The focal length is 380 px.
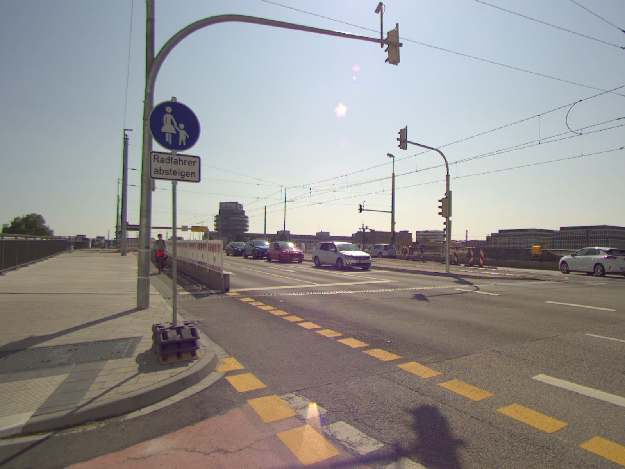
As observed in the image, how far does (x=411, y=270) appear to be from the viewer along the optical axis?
695 inches

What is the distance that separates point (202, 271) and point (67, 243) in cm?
3005

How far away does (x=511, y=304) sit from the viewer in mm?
8673

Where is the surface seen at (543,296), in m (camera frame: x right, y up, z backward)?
(6.04, -1.56, -9.70)

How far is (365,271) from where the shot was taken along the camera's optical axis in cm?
1692

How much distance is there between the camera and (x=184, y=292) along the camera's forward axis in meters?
10.9

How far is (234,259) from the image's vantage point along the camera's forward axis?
89.8 ft

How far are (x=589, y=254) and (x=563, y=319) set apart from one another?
48.7ft

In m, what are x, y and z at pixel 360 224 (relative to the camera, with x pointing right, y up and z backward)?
(10.03, 1.96, -79.00)

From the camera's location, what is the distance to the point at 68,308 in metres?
7.36

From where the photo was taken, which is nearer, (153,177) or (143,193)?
(153,177)

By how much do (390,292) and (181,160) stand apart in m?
7.22

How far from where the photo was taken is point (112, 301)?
8.23m

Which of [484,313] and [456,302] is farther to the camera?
[456,302]

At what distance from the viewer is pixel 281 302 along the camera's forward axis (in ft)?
29.8

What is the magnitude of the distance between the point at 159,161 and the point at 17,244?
1477 centimetres

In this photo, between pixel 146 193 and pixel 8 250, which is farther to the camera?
pixel 8 250

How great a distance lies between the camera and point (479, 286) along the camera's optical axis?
11.5m

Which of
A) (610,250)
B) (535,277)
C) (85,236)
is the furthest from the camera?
(85,236)

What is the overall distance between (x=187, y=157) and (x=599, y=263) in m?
20.5

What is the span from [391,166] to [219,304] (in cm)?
4030

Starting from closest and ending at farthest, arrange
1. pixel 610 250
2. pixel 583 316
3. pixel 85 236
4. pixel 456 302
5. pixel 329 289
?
pixel 583 316, pixel 456 302, pixel 329 289, pixel 610 250, pixel 85 236

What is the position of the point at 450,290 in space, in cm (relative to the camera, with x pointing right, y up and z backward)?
(399, -156, -1087)
